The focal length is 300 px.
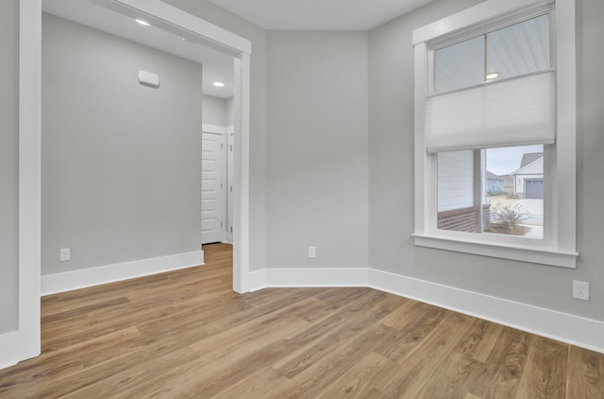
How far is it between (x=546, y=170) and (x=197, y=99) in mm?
3912

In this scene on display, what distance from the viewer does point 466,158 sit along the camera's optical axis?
2.61 m

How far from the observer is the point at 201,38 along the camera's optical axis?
8.55ft

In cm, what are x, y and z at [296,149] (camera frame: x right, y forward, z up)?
(-5, 310, 52)

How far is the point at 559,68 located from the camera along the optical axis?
2.02 meters

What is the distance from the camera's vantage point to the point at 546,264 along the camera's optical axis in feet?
6.88

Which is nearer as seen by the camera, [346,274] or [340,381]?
[340,381]

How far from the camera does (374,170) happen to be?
10.1 feet

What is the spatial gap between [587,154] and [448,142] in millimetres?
891

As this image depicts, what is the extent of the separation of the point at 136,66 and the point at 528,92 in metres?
3.92

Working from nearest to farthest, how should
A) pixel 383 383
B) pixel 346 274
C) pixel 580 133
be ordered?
1. pixel 383 383
2. pixel 580 133
3. pixel 346 274

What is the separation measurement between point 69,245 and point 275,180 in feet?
7.21

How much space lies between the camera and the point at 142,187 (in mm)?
3580

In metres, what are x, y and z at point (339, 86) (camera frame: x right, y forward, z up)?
(0.39, 3.10, 1.17)

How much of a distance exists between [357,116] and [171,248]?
2.79 metres

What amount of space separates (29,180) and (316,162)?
7.33 ft

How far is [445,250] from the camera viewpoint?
2.60m

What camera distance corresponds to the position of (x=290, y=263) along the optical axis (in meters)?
3.14

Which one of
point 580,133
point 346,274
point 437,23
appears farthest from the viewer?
point 346,274

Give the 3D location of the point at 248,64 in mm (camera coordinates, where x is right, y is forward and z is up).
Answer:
(-526, 2938, 1326)

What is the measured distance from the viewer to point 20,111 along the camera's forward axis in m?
1.76

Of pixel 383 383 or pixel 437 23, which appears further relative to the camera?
pixel 437 23

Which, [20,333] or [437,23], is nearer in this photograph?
[20,333]
